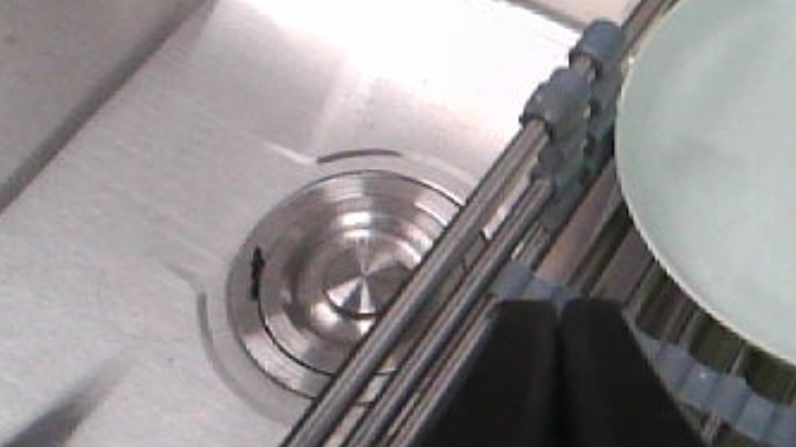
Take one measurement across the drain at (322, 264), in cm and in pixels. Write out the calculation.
True size ≈ 9.8 cm
Edge pixels: (253, 357), (392, 172)
Size in the image = √((392 - 253)² + (357 - 172)²) = 231 px
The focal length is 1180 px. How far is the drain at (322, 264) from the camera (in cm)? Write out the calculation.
Depth = focal length · true size / size in the image = 1180 · 9.8 / 231 = 50.1 cm
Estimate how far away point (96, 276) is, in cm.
48.0
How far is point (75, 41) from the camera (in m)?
0.561
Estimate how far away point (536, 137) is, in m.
0.290
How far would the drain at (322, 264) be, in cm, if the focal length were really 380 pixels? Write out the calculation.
Depth = focal length · true size / size in the image = 380 · 9.8 / 231 = 16.1 cm
